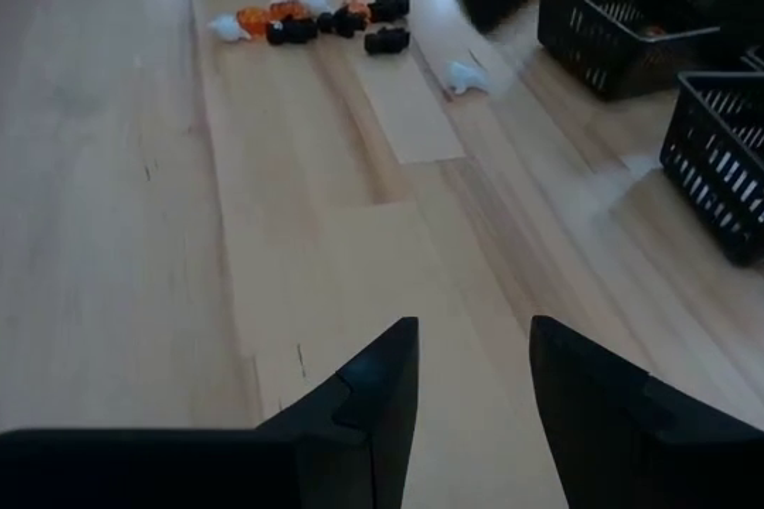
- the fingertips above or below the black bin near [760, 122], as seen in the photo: below
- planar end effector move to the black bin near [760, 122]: right by 0.202 m / up by 0.033 m
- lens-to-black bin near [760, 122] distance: 0.294 m
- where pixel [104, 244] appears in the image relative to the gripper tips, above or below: above
